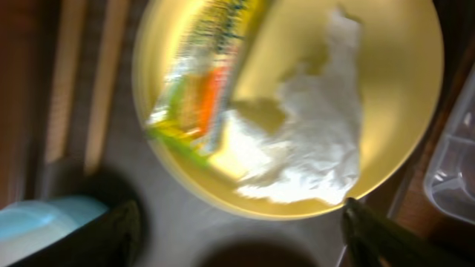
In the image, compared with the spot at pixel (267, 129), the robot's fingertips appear lower.
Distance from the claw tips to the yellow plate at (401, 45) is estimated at 13.6 cm.
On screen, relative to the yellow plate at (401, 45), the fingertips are lower.
